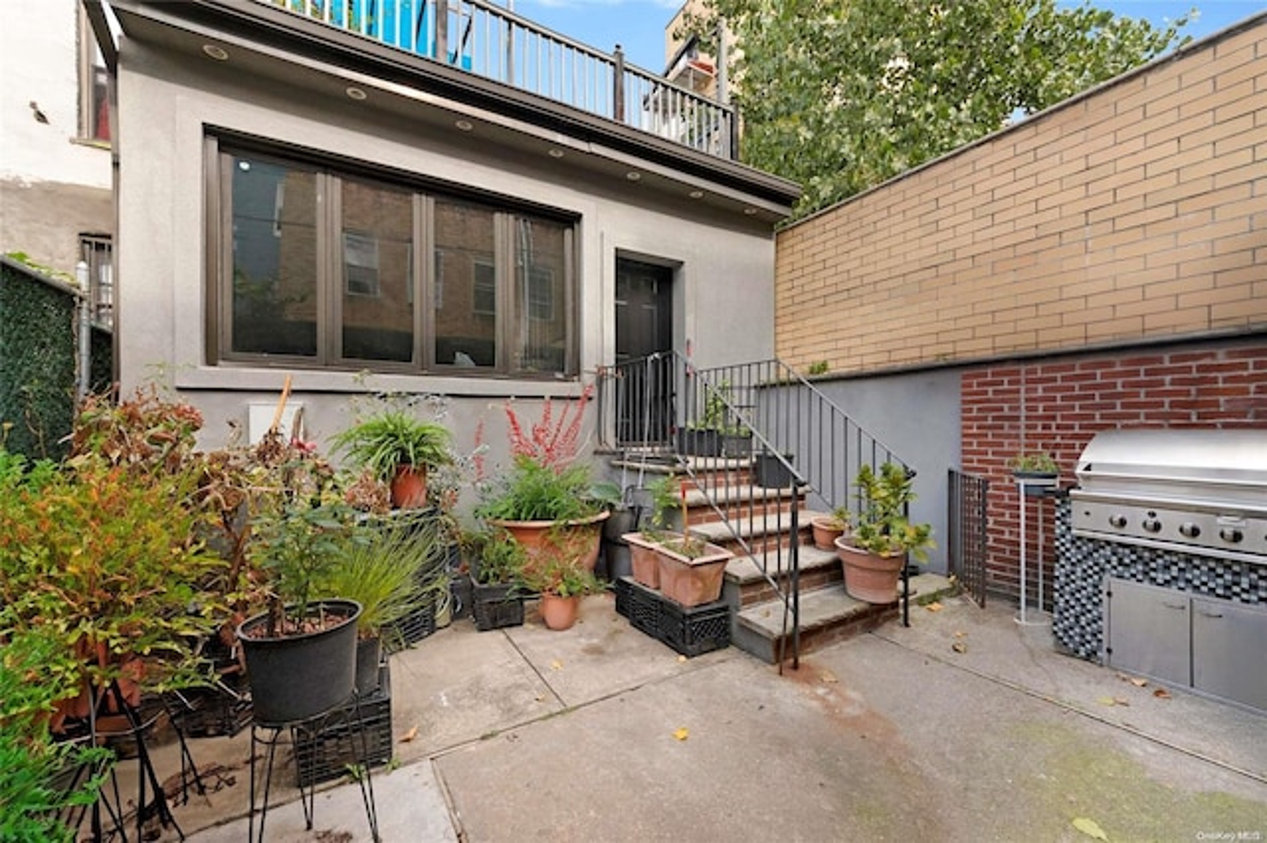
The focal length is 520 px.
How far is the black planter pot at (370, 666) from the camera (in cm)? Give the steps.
Opposite edges: (370, 636), (366, 696)
Real size ≈ 24.6 cm
Size in pixels = √((370 - 366)² + (696 - 636)²) = 60 px
Distance from the camera = focal length · real size / size in pixels = 520 · 24.6 / 60 = 213.2 cm
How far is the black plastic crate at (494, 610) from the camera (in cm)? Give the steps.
Opposite edges: (471, 607), (524, 607)
Real size ≈ 34.4 cm
Size in pixels = 524 - 471 = 53 px
Distance from the camera = focal length · real size / size in pixels = 520 · 34.4 / 53 = 337.5 cm
